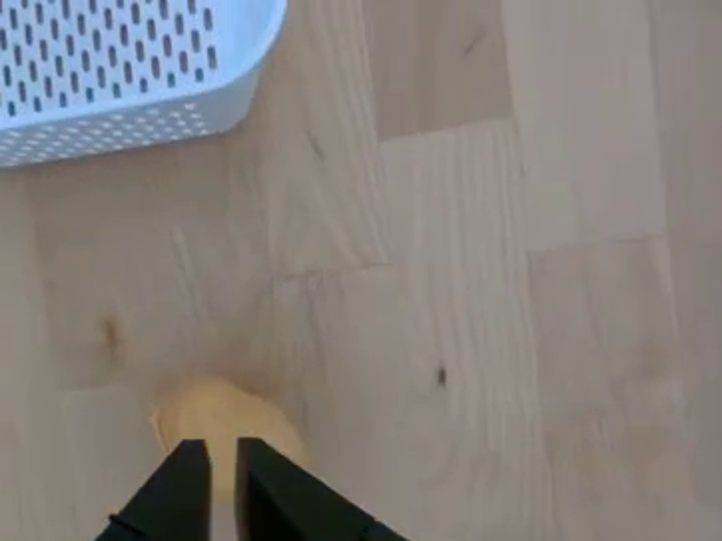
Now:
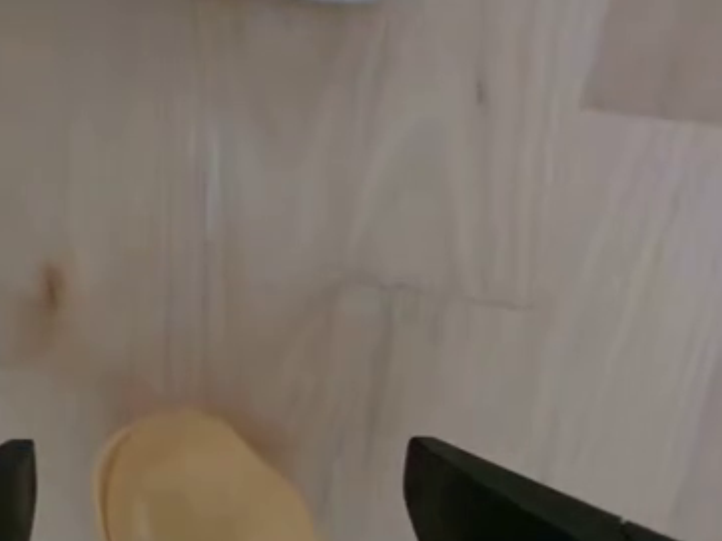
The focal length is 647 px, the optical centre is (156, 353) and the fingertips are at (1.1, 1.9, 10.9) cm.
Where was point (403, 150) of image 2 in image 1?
[284, 198]
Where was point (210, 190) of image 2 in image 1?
[183, 254]
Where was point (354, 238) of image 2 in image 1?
[272, 254]
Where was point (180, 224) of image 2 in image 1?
[171, 278]
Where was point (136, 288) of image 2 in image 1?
[157, 320]
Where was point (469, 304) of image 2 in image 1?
[354, 270]
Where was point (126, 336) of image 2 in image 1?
[158, 348]
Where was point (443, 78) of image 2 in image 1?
[293, 152]
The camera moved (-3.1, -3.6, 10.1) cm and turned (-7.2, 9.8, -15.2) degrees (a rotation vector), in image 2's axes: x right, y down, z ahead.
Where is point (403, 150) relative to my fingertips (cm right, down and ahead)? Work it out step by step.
In image 1: (284, 198)
Lens distortion: small
Without the rotation = (284, 198) rotated by (7.2, -9.8, 15.2) degrees = (222, 140)
Shift in x = 222 − 403 = -181 px
Pixels from centre = 222 − 156 = 66 px
Depth = (focal length × move right − pixels from centre × move ahead) ÷ shift = (647 × (-3.1) − 66 × 10.1) ÷ (-181) = (-2005.7 − 666.6) ÷ (-181) = -2672.3 ÷ (-181) = 14.8 cm
Right of the camera = (x − centre x) × depth ÷ focal length = (403 − 156) × 14.8 ÷ 647 = 5.7 cm
Down from the camera = (y − centre y) × depth ÷ focal length = (150 − 353) × 14.8 ÷ 647 = -4.6 cm
Offset = (right, down, depth) − fingertips = (5.7, -4.6, 14.8) − (1.1, 1.9, 10.9) = (4.6, -6.5, 3.9) cm
If I closed now, would that point be between the fingertips? no
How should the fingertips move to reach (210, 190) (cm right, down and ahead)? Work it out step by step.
In image 1: (183, 254)
Lens distortion: small
Without the rotation = (183, 254) rotated by (7.2, -9.8, 15.2) degrees = (109, 165)
Shift in x = 109 − 210 = -101 px
Pixels from centre = 109 − 156 = -47 px
Depth = (focal length × move right − pixels from centre × move ahead) ÷ shift = (647 × (-3.1) − (-47) × 10.1) ÷ (-101) = (-2005.7 − (-474.7)) ÷ (-101) = -1531 ÷ (-101) = 15.2 cm
Right of the camera = (x − centre x) × depth ÷ focal length = (210 − 156) × 15.2 ÷ 647 = 1.3 cm
Down from the camera = (y − centre y) × depth ÷ focal length = (190 − 353) × 15.2 ÷ 647 = -3.8 cm
Offset = (right, down, depth) − fingertips = (1.3, -3.8, 15.2) − (1.1, 1.9, 10.9) = (0.2, -5.7, 4.3) cm
If I closed now, would that point be between the fingertips? no
